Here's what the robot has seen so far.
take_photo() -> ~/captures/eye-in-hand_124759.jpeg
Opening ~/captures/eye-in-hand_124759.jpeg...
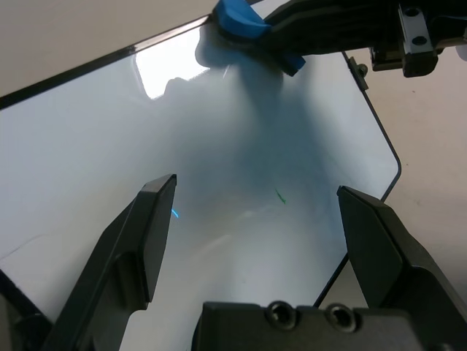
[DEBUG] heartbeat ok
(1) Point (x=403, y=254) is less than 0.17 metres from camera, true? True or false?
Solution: True
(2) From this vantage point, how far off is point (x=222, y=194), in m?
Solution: About 0.206 metres
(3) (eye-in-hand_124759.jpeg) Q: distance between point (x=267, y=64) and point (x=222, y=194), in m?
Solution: About 0.118 metres
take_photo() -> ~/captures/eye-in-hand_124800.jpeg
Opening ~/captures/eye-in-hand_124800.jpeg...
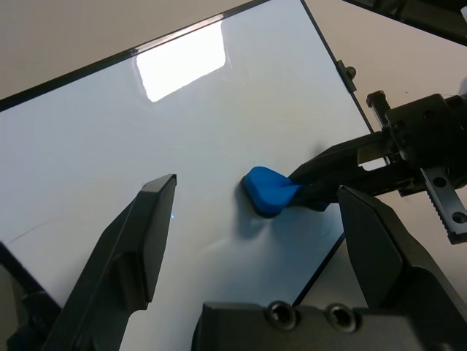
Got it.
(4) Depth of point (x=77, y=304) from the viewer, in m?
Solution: About 0.063 metres
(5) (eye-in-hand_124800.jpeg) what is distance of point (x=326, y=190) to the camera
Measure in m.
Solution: About 0.211 metres
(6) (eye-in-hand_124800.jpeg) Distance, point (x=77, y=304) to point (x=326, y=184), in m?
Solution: About 0.182 metres
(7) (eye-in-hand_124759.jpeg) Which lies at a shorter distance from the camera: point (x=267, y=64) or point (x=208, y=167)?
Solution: Point (x=208, y=167)
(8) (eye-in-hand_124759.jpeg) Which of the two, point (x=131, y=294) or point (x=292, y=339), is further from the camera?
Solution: Point (x=131, y=294)
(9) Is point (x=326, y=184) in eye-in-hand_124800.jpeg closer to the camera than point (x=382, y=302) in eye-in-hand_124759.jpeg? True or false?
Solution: False
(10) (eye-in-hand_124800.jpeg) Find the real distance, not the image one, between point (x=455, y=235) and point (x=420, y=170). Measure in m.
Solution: About 0.040 metres
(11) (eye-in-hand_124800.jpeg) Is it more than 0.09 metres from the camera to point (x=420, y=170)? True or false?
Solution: True
